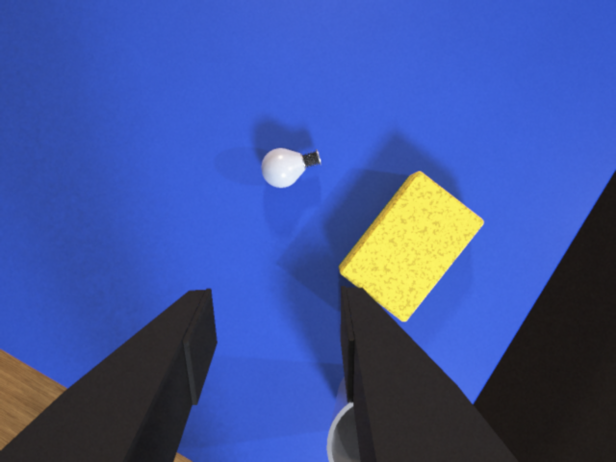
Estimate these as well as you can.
Is pixel (20, 390) further back in the scene than pixel (76, 349)? True or false?

true

Is the sponge seen at (410, 244) further back in the scene than pixel (546, 302)? True or false?

false

Compute the depth of the bulb seen at (287, 166) in camera coordinates. Measure in centimetres.

33.7

So how far away from us is pixel (438, 95) in this picture (centimetres)?

36.3

Estimate the distance from the camera to pixel (134, 98). Measure in centimetres.

36.9

how far apart the sponge seen at (410, 244) and the bulb seen at (287, 166)
Measure in centimetres.

11.3

